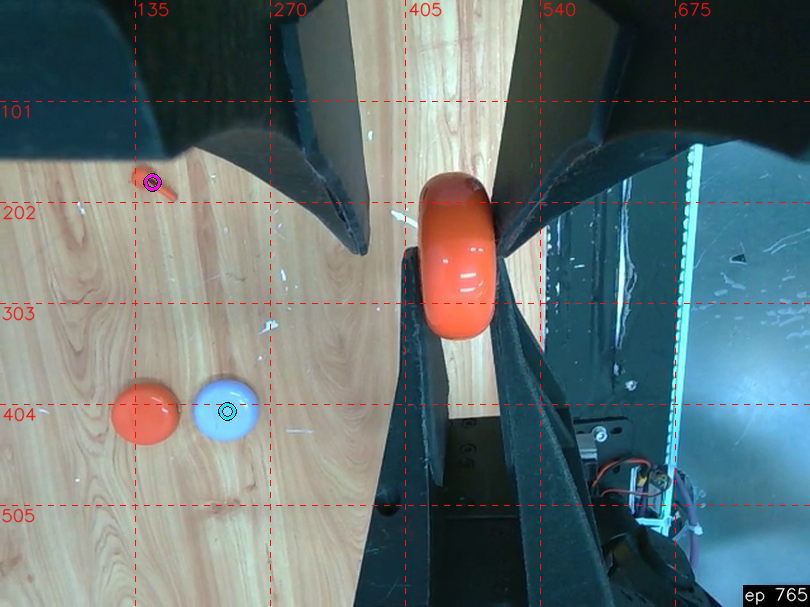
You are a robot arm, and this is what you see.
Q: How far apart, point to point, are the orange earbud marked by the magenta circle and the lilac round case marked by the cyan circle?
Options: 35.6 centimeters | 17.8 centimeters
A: 17.8 centimeters
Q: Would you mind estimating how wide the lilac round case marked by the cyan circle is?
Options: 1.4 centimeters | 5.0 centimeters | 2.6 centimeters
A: 5.0 centimeters
